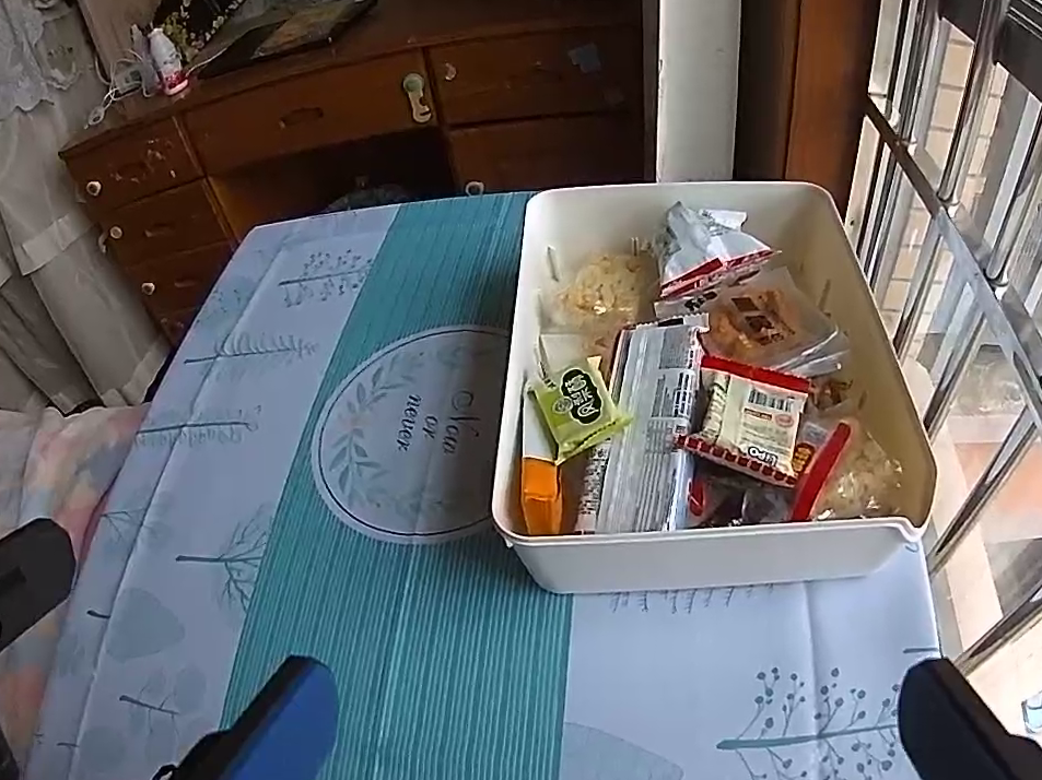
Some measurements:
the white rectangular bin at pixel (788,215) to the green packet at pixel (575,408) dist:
28.0 cm
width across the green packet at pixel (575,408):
4.1 cm
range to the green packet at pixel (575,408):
39.1 cm
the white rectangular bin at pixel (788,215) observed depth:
52.6 cm
